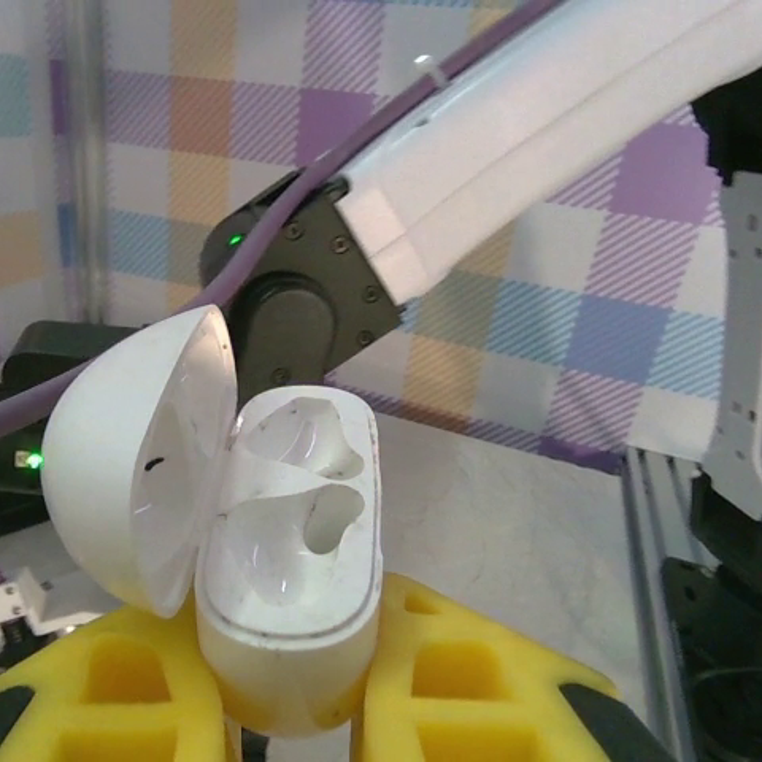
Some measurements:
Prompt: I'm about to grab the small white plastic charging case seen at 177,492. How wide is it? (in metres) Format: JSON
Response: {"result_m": 0.043}

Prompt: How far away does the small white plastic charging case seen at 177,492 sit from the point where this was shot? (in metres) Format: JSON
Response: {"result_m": 0.069}

